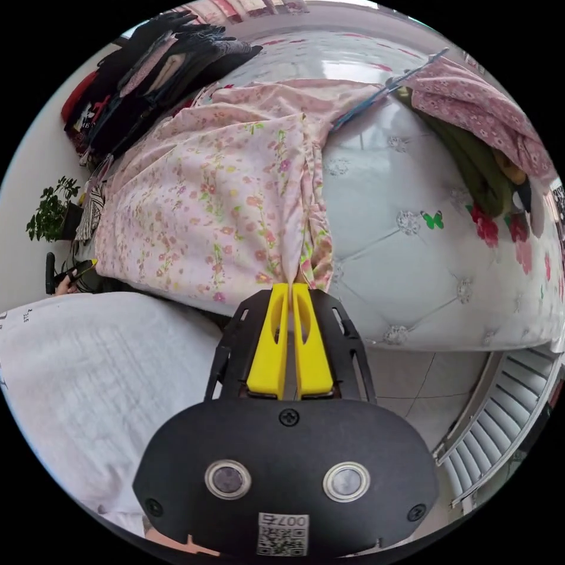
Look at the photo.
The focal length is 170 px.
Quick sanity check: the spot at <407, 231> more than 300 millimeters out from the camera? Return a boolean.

false

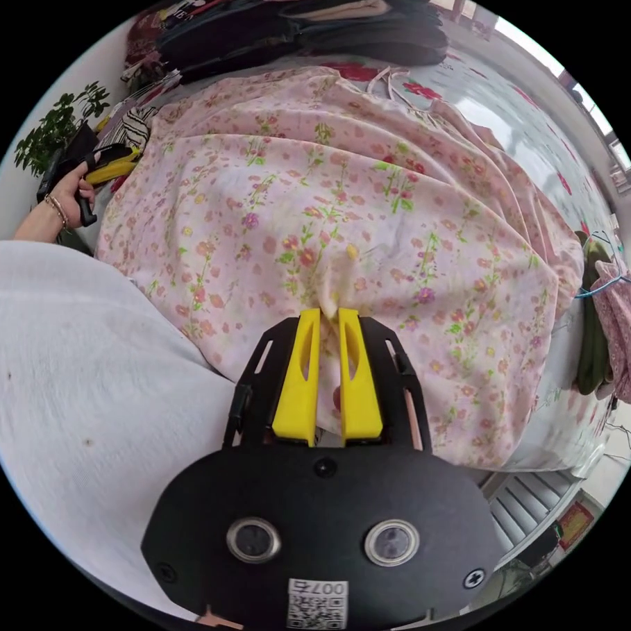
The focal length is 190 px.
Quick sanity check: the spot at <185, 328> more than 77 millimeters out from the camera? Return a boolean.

true

